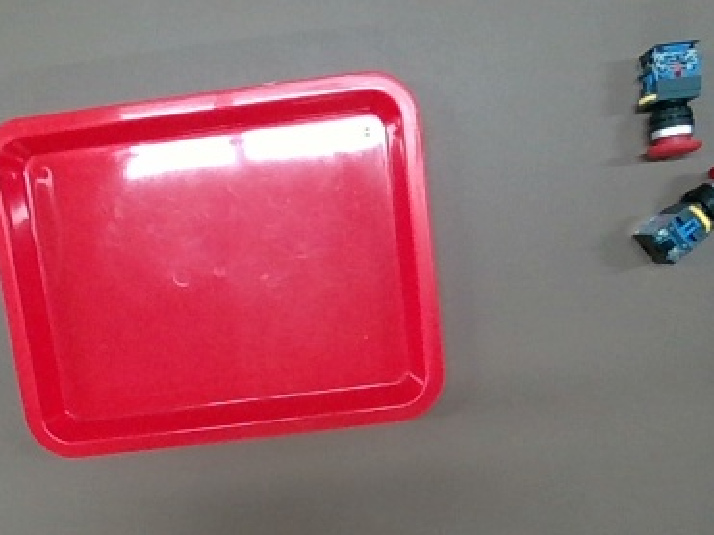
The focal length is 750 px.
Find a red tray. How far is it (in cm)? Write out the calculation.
Location: (214, 266)
Endpoints: (3, 290), (432, 241)
Span in pixels = sqrt((432 - 3)**2 + (290 - 241)**2) = 432 px
Real span ~ 33.4 cm
Depth = focal length * real span / span in pixels = 750 * 33.4 / 432 = 58.0 cm
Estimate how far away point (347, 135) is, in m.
0.58
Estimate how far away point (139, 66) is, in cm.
57.9
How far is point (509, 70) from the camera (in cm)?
57.3
